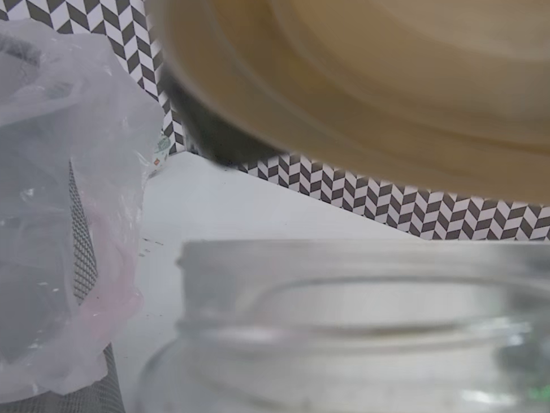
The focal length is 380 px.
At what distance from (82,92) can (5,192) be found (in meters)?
0.054

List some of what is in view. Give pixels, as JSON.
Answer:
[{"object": "jar", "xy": [412, 365]}]

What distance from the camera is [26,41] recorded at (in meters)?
0.253

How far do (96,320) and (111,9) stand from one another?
0.626 meters

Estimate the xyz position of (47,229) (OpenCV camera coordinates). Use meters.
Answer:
(-0.086, 0.010, 0.184)

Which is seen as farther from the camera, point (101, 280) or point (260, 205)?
point (260, 205)

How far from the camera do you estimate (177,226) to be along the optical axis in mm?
625

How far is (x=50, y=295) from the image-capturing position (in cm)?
18.2

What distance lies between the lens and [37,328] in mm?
180

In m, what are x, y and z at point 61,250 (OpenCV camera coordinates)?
(-0.083, 0.019, 0.188)

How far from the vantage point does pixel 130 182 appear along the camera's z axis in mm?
242

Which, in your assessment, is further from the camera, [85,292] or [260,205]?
[260,205]

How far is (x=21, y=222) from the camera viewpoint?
176 millimetres

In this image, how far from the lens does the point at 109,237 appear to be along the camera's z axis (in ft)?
0.726

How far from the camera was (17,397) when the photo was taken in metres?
0.185

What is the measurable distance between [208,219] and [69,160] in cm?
44.8
